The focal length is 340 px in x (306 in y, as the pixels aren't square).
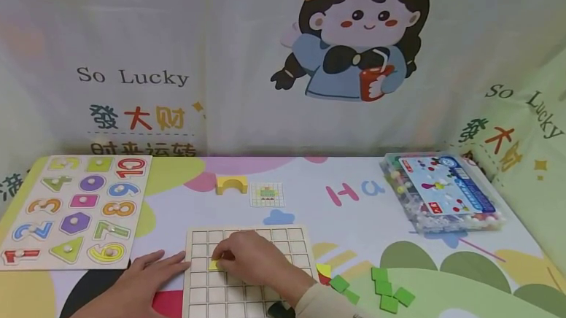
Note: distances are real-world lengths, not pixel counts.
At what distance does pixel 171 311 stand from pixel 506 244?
0.61m

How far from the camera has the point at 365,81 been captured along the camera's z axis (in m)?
0.70

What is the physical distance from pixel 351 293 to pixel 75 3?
27.16 inches

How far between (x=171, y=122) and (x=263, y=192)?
0.27 m

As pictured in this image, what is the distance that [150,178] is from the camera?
2.221 feet

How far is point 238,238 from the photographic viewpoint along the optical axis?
505 mm

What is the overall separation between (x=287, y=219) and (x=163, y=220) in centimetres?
23.7

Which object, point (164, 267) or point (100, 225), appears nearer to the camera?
point (164, 267)

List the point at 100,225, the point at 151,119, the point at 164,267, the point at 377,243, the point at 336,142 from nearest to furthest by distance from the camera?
1. the point at 164,267
2. the point at 100,225
3. the point at 377,243
4. the point at 151,119
5. the point at 336,142

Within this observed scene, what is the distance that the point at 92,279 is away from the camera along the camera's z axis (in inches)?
19.79

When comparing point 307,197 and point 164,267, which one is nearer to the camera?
point 164,267

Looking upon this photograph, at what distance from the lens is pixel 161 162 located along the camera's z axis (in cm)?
72.1

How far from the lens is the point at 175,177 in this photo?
69.0cm

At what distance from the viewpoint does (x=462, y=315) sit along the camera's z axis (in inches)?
21.52

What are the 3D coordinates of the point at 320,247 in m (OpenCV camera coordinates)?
(0.065, 0.177, 0.604)

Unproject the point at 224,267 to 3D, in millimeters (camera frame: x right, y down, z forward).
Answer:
(-94, 195, 523)

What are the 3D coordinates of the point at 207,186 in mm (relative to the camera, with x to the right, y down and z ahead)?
(-157, 64, 681)

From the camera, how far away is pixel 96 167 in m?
0.68

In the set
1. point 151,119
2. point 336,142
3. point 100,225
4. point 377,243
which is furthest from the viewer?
point 336,142

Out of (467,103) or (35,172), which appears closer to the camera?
(35,172)

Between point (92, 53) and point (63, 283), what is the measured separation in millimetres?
453

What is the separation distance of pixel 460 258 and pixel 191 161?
1.865ft

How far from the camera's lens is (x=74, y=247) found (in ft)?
1.74
